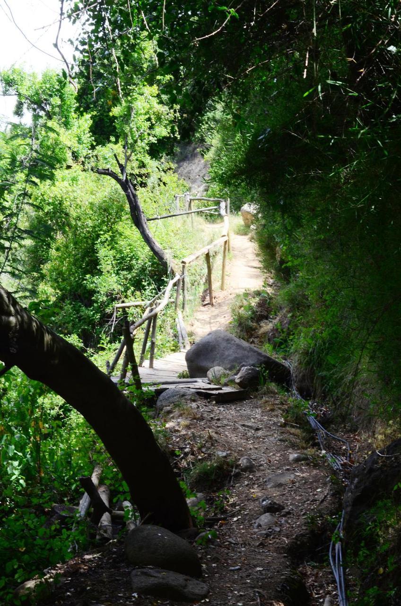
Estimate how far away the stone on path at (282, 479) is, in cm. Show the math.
Opposite edges: (265, 483), (295, 475)
True size ≈ 29.1 cm
Size in the image = √((295 − 265)² + (483 − 475)²) = 31 px
Focal length ≈ 540 px
Depth = focal length × true size / size in the image = 540 × 29.1 / 31 = 506.9 cm
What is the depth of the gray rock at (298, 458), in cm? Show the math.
Opposite edges: (288, 458), (309, 458)
True size ≈ 20.8 cm
Size in the image = 309 − 288 = 21 px
Depth = focal length × true size / size in the image = 540 × 20.8 / 21 = 534.9 cm
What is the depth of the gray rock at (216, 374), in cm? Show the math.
Opposite edges: (206, 374), (229, 374)
True size ≈ 33.8 cm
Size in the image = 229 − 206 = 23 px
Depth = focal length × true size / size in the image = 540 × 33.8 / 23 = 793.6 cm
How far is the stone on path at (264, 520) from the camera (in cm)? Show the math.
Opposite edges: (255, 521), (277, 521)
True size ≈ 17.8 cm
Size in the image = 277 − 255 = 22 px
Depth = focal length × true size / size in the image = 540 × 17.8 / 22 = 436.9 cm
